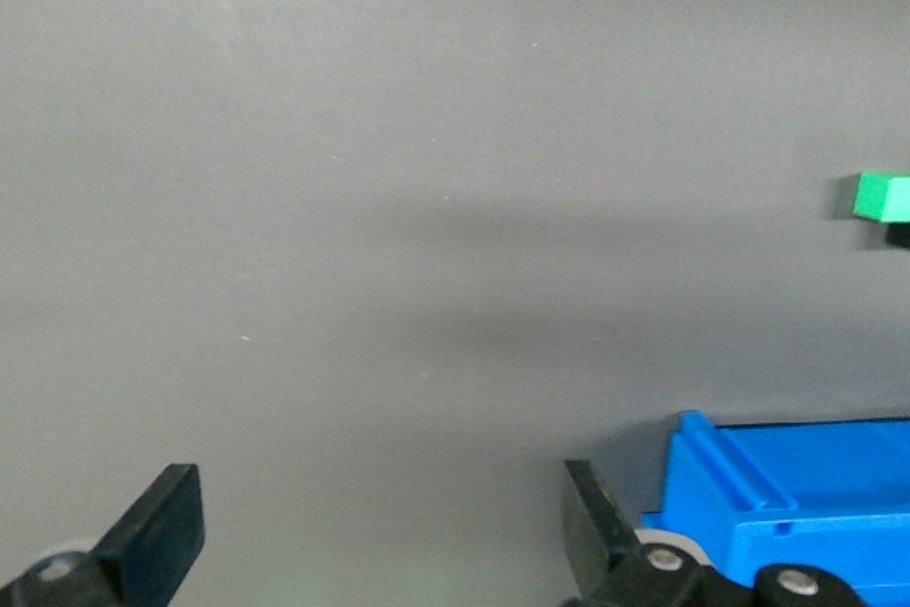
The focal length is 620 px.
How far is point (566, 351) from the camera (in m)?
0.547
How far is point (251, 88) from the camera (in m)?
0.473
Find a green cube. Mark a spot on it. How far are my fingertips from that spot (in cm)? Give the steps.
Where the fingertips would meet: pixel (384, 503), depth ~ 16.4 cm
Green cube: pixel (888, 199), depth ~ 49.4 cm
Forward = object depth - fingertip depth = 49.4 - 16.4 = 33.0 cm
Right of the fingertips ~ 38.8 cm
Down from the fingertips ~ -12.0 cm
Total distance = sqrt(forward**2 + right**2 + down**2) = sqrt(33.0**2 + 38.8**2 + (-12.0)**2) = 52.3 cm
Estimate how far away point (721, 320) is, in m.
0.544
